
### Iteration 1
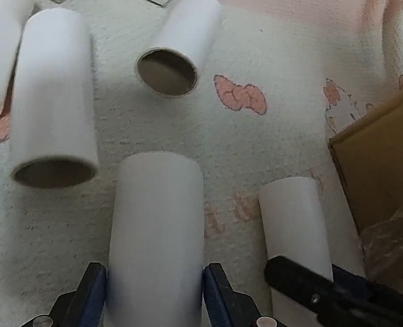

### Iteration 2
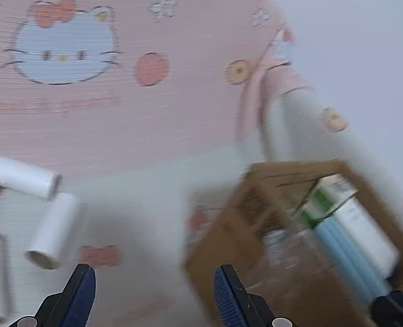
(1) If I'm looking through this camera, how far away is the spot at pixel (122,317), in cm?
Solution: Approximately 28.5 cm.
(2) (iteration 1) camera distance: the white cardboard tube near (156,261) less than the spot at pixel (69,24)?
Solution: Yes
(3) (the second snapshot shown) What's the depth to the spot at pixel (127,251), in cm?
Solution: It's about 35.6 cm away.
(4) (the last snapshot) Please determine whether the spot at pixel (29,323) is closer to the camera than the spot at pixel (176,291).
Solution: Yes
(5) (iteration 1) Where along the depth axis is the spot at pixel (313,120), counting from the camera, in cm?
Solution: Maybe 28.3 cm.
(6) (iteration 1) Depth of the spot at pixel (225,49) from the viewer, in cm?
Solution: 25.5 cm, roughly.
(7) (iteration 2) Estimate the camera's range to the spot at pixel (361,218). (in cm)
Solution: Approximately 36.2 cm.
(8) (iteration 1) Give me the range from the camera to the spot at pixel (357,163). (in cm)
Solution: Looks like 25.1 cm.
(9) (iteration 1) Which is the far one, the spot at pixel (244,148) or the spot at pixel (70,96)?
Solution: It's the spot at pixel (244,148).
